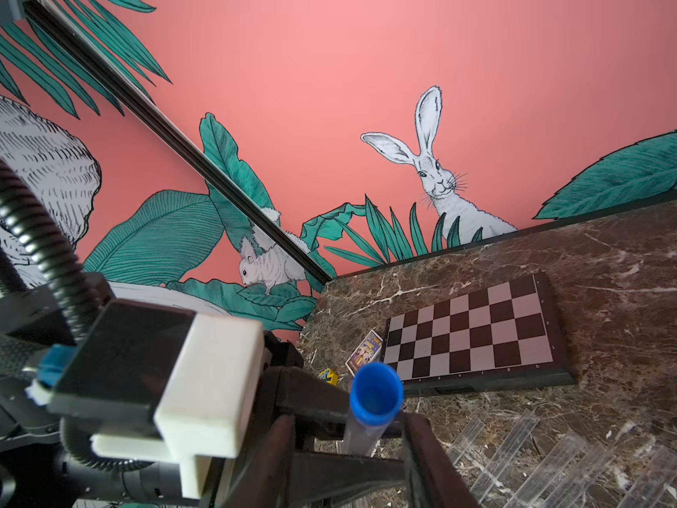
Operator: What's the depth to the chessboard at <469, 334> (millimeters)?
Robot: 416 millimeters from the camera.
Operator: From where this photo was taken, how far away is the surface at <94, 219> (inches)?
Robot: It's 25.9 inches away.
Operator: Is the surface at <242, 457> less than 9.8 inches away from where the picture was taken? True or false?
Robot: true
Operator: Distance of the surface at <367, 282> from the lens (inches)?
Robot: Depth: 30.4 inches.
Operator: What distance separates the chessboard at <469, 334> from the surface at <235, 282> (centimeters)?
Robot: 64.1 centimeters or so.
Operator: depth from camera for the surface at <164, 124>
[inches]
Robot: Its depth is about 30.7 inches.
